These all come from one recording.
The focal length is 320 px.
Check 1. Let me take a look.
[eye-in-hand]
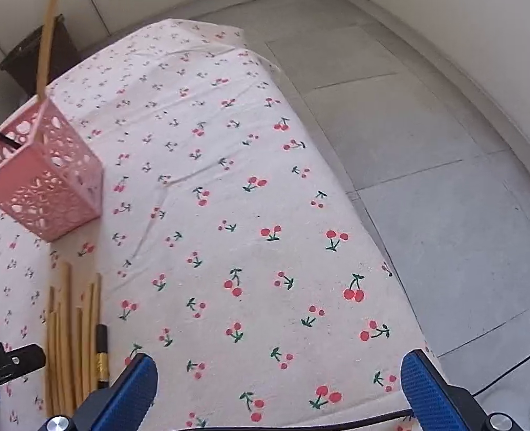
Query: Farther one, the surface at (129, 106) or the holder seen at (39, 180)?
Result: I'd go with the surface at (129, 106).
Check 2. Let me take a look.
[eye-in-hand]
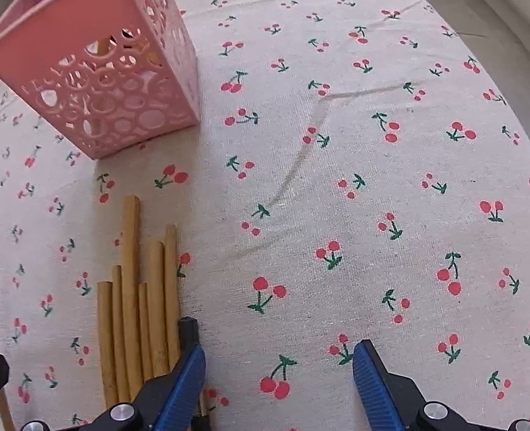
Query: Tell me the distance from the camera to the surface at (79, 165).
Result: Around 0.174 meters.
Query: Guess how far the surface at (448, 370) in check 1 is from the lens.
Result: It's 0.361 meters away.
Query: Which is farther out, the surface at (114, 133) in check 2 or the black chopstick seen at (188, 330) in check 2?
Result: the surface at (114, 133) in check 2
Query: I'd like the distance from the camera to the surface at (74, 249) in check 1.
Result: 0.249 meters from the camera.
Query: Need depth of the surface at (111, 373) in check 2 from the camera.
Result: Estimated at 0.124 meters.
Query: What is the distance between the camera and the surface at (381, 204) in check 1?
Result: About 0.516 meters from the camera.
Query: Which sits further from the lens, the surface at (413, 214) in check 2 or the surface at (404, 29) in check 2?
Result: Farther: the surface at (404, 29) in check 2
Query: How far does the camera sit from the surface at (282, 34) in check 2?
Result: About 0.187 meters from the camera.
